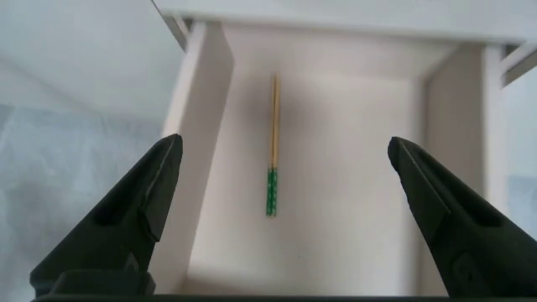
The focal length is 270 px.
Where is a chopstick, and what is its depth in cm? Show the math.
Pixel: (274, 129)
Endpoints: (271, 216), (276, 75)
Size in the image = sqrt((276 - 271)^2 + (216 - 75)^2) = 141 px
Real size ≈ 23.0 cm
Distance = focal length * real size / size in the image = 270 * 23.0 / 141 = 44.0 cm
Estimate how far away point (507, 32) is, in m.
0.235
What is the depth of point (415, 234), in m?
0.381
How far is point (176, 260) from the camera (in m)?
0.372
